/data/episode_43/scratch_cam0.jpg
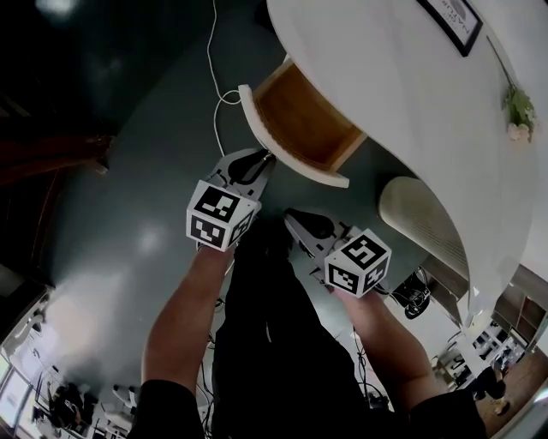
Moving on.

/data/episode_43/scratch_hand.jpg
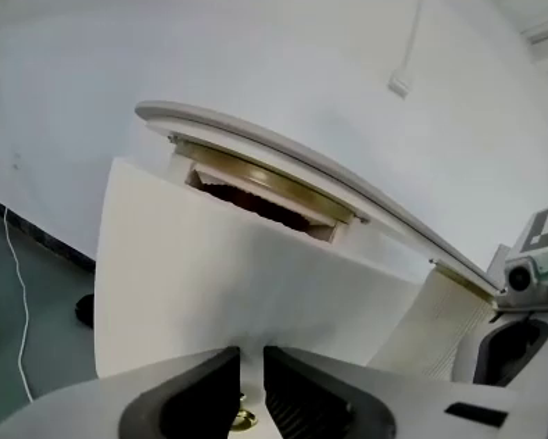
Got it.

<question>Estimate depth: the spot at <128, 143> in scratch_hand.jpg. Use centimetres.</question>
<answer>73.9</answer>
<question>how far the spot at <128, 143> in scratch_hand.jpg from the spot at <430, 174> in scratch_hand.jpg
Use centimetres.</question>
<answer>131.4</answer>
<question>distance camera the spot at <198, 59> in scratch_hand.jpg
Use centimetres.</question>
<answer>71.1</answer>
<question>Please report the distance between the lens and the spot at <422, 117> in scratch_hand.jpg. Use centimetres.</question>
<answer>80.6</answer>
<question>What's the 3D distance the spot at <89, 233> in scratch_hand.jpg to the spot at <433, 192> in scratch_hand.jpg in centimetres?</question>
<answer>162.1</answer>
